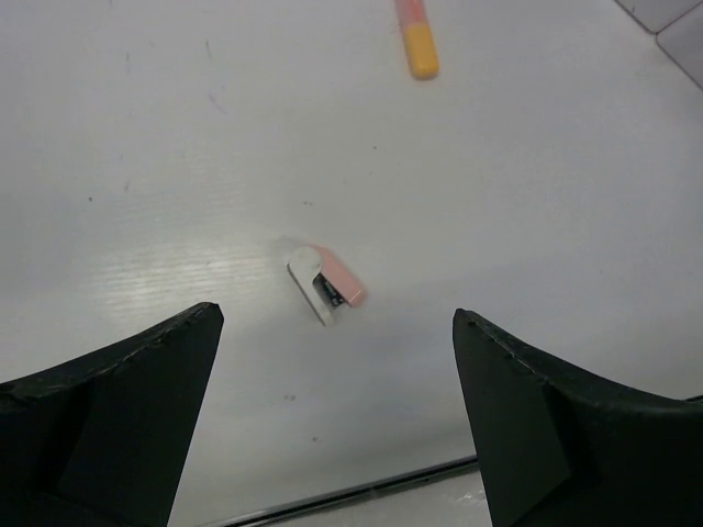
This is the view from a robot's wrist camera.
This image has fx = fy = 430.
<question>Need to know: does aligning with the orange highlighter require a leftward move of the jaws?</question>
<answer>No</answer>
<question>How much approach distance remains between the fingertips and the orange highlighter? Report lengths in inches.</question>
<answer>Roughly 11.8 inches</answer>
